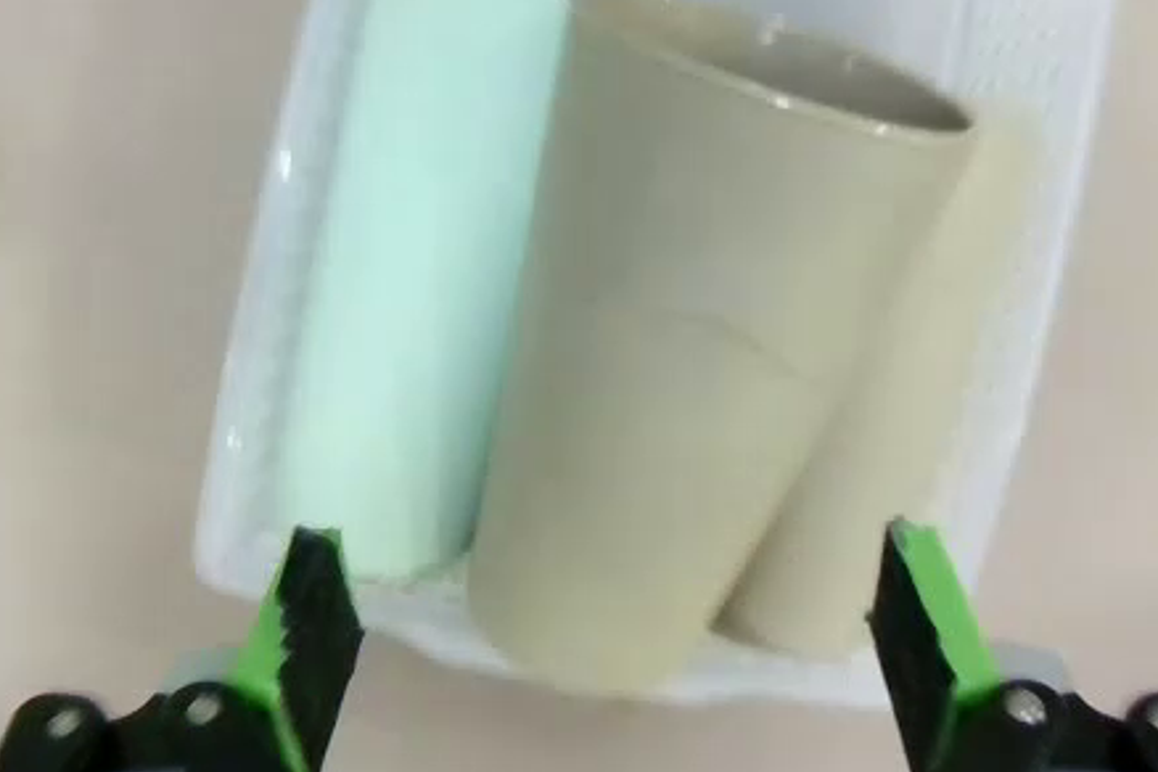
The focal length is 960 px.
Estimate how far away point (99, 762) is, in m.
0.081
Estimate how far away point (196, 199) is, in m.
0.307
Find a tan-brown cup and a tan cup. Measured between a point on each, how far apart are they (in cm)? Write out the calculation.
Tan-brown cup: at (799, 601), depth ≈ 24.7 cm
Tan cup: at (746, 178), depth ≈ 15.9 cm
Offset across the image ≈ 11.1 cm
Depth offset = 24.7 − 15.9 = 8.8 cm
Total distance = √(offset across the image² + depth offset²) = √(11.1² + 8.8²) = 14.2 cm
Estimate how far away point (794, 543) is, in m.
0.245
